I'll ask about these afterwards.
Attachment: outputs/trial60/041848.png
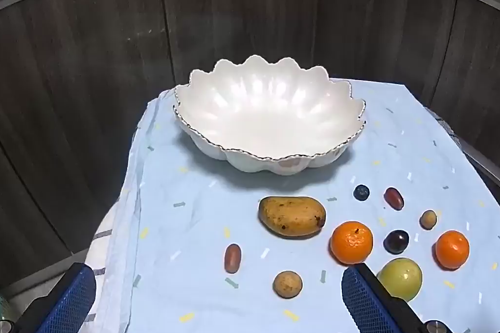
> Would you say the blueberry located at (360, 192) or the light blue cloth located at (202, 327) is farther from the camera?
The farther one is the blueberry.
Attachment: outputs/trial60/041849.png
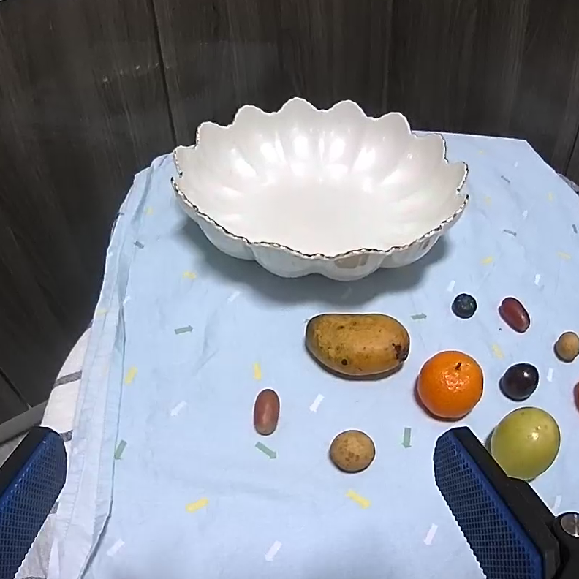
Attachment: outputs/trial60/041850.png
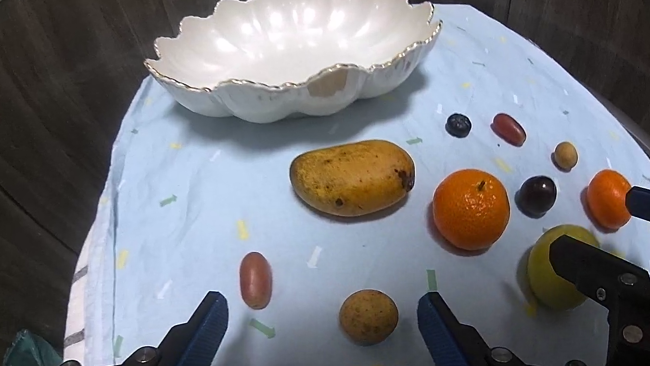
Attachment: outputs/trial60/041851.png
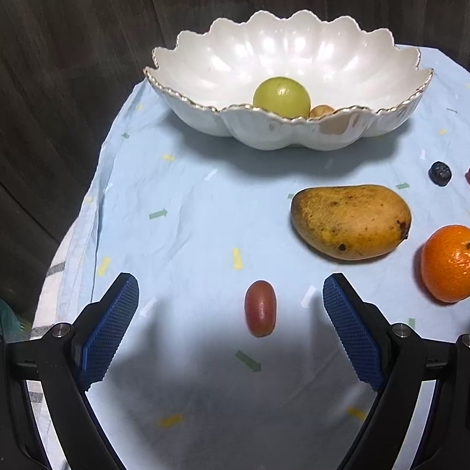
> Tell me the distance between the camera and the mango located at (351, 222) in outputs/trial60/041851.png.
Somewhere near 13.4 cm.
